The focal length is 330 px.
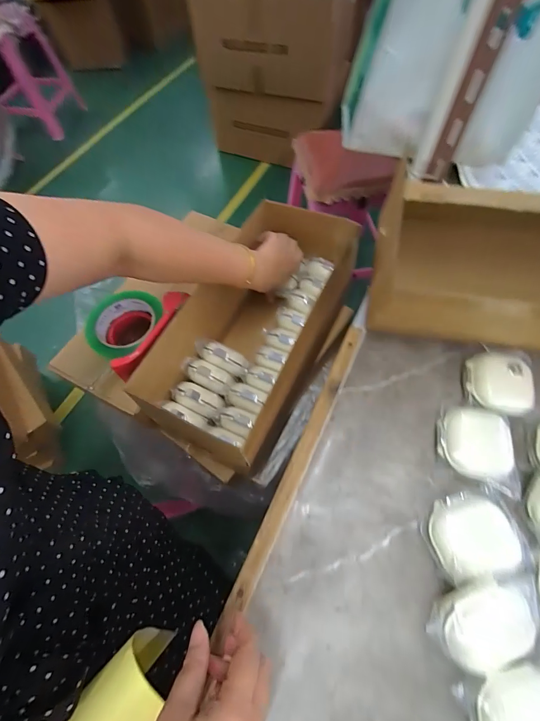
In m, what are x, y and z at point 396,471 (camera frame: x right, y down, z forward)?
(0.147, 0.128, 0.385)

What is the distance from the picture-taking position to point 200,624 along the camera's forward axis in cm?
27.2

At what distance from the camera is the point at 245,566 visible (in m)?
0.324

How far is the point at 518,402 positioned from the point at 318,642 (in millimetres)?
334

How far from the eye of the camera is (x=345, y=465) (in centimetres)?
39.4

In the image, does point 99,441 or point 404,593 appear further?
point 99,441

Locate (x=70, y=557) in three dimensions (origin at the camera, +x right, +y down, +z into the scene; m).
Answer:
(-0.184, 0.181, 0.307)

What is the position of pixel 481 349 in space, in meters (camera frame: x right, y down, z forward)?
(0.272, -0.014, 0.428)

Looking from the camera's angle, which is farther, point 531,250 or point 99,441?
point 99,441

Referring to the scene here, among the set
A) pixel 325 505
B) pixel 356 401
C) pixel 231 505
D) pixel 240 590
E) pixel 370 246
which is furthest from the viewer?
pixel 370 246

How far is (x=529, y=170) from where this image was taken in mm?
567

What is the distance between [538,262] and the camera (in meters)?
0.463

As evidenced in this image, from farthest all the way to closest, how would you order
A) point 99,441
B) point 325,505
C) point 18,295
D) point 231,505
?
point 99,441 → point 231,505 → point 325,505 → point 18,295

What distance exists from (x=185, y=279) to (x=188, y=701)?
39.1 centimetres

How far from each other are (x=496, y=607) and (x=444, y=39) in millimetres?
632

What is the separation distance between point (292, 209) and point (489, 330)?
1.112 ft

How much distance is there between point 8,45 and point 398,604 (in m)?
2.652

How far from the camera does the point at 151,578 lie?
1.326 ft

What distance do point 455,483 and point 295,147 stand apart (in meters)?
1.032

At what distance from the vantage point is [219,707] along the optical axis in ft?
0.714

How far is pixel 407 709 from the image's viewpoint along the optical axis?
28.8 cm

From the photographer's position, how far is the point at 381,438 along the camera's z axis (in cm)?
40.4

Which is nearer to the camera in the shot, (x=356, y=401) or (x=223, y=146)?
(x=356, y=401)
